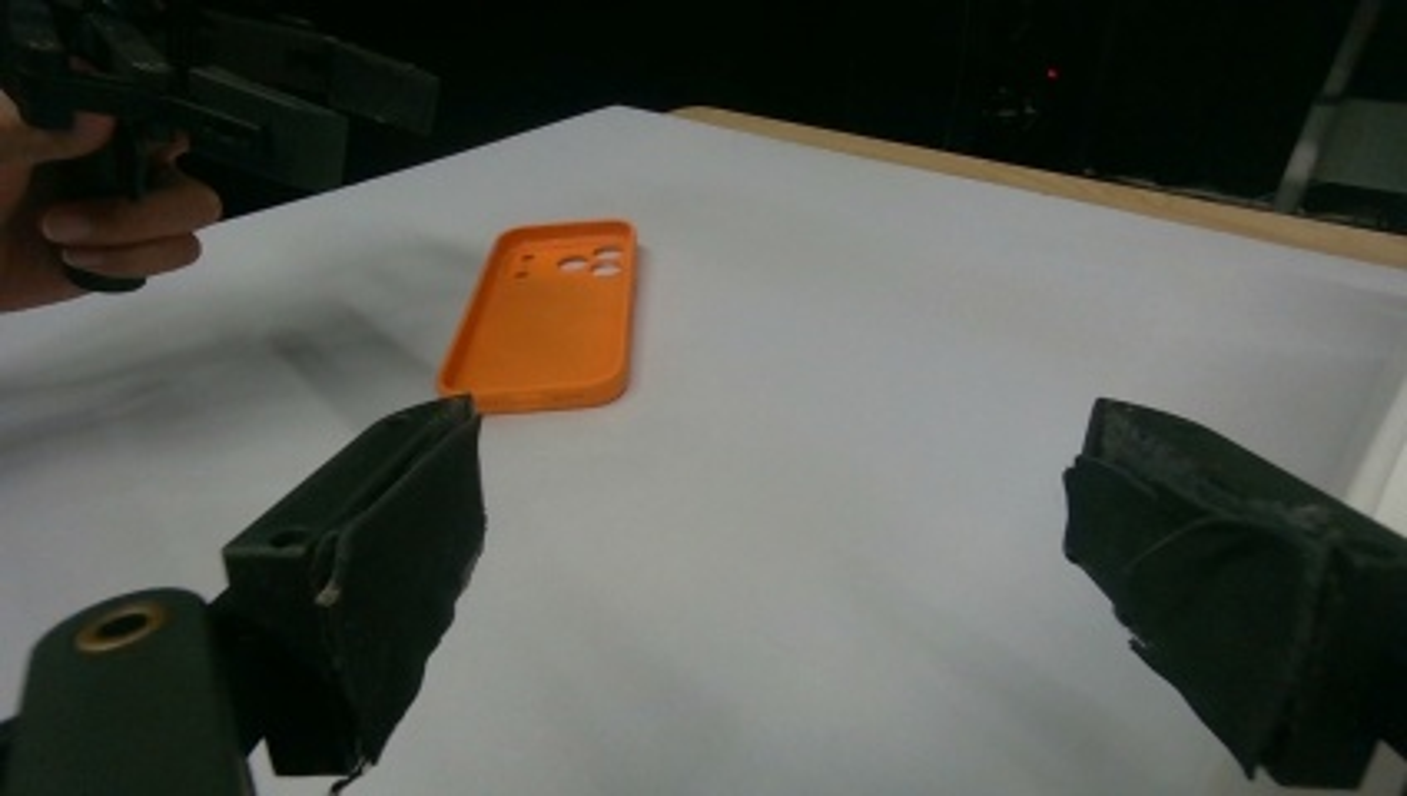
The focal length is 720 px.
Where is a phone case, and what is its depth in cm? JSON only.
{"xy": [539, 349], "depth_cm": 31.5}
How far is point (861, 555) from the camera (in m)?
0.21
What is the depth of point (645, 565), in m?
0.21
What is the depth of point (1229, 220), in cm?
42.2
